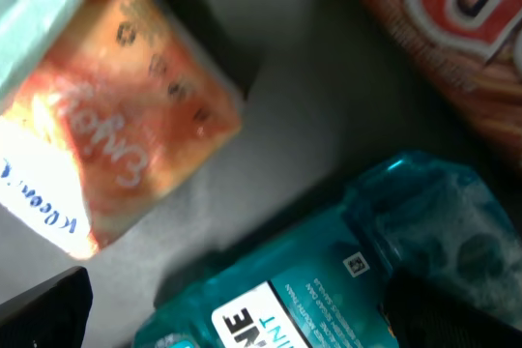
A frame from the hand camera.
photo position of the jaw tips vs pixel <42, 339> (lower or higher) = higher
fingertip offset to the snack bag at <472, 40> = 0.06 m to the right / 0.07 m up / 0.02 m forward
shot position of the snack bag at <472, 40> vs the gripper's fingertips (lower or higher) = higher
